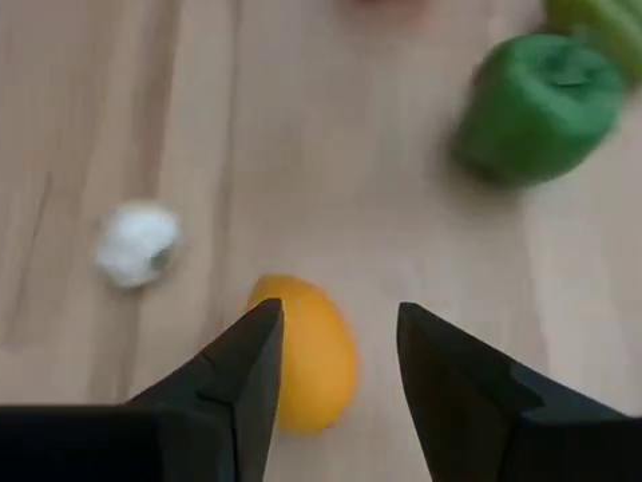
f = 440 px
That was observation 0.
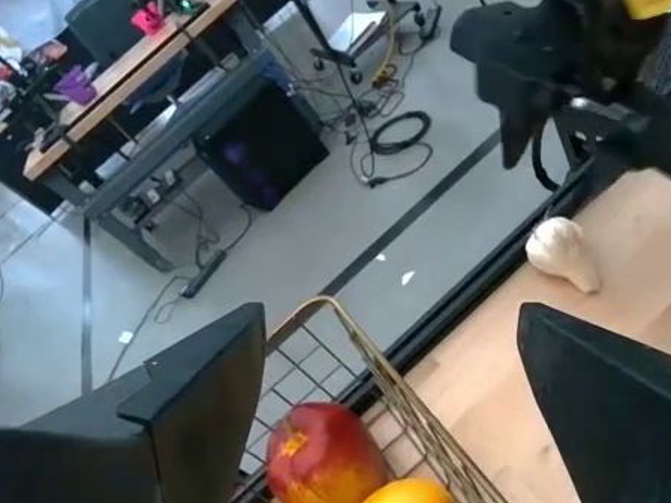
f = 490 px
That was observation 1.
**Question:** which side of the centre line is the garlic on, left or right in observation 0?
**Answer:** Left.

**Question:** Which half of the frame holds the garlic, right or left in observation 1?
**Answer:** Right.

